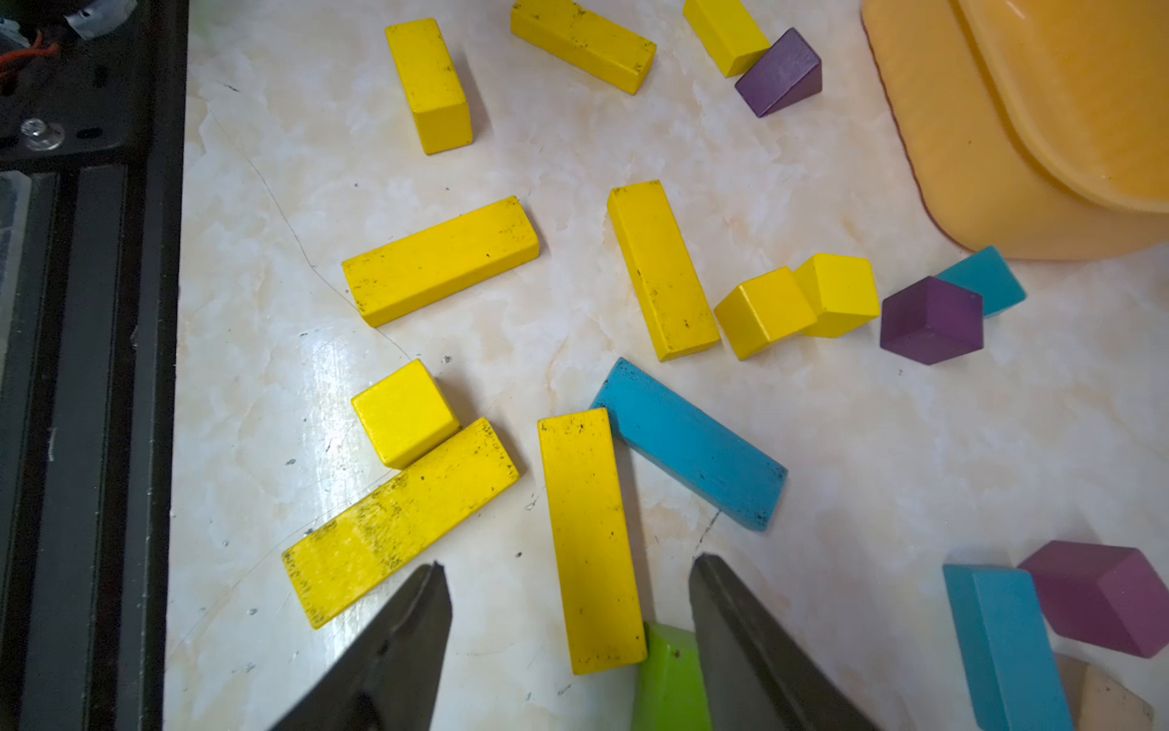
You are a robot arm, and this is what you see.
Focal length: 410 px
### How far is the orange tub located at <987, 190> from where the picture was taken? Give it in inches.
8.6 in from the camera.

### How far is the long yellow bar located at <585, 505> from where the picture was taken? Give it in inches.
6.5 in from the camera.

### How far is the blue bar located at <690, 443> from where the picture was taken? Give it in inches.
7.3 in from the camera.

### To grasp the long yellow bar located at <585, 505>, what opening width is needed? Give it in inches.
That'd be about 1.2 in.

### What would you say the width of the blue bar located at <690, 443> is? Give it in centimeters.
I'd put it at 3.1 cm.

